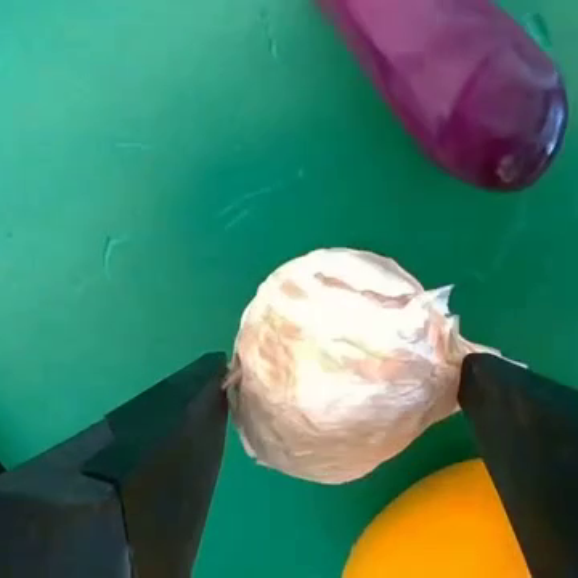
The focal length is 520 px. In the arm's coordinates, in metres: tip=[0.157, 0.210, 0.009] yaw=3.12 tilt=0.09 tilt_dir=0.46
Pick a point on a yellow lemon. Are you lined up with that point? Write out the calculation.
Yellow lemon: pixel (440, 532)
Going straight down, the gripper lands at: (348, 385)
Offset right in the image ≈ 0.021 m
Offset up in the image ≈ -0.028 m
Image right, in the arm's axes = (cos(yaw), sin(yaw)) = (cos(3.12), sin(3.12)) = (-1.000, 0.022)
Image up, in the arm's axes = (-sin(yaw), cos(yaw)) = (-0.022, -1.000)
Move = offset right × image right + offset up × image up = 0.021 × (-1.000, 0.022) + (-0.028) × (-0.022, -1.000) = (-0.020, 0.028) m
Target = tip + move = (0.157, 0.210) + (-0.020, 0.028) = (0.137, 0.238) m
Distance to move = √((-0.020)² + 0.028²) = 0.034 m
Lined up (within 0.02 m)? 0.034 ≥ 0.02, so no
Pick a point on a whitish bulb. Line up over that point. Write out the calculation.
Whitish bulb: pixel (350, 345)
Going straight down, the gripper lands at: (348, 385)
Offset right in the image ≈ 0.001 m
Offset up in the image ≈ 0.012 m
Image right, in the arm's axes = (cos(yaw), sin(yaw)) = (cos(3.12), sin(3.12)) = (-1.000, 0.022)
Image up, in the arm's axes = (-sin(yaw), cos(yaw)) = (-0.022, -1.000)
Move = offset right × image right + offset up × image up = 0.001 × (-1.000, 0.022) + 0.012 × (-0.022, -1.000) = (-0.001, -0.012) m
Target = tip + move = (0.157, 0.210) + (-0.001, -0.012) = (0.156, 0.198) m
Distance to move = √((-0.001)² + (-0.012)²) = 0.012 m
Lined up already (within 0.02 m)? 0.012 < 0.02, so yes
